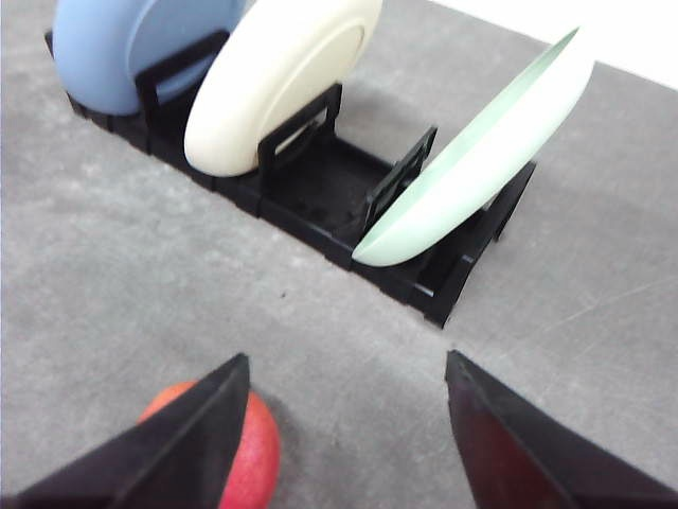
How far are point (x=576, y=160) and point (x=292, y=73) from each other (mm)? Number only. 329
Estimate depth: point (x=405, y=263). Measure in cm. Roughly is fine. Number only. 35
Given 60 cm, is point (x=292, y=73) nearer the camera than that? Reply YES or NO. YES.
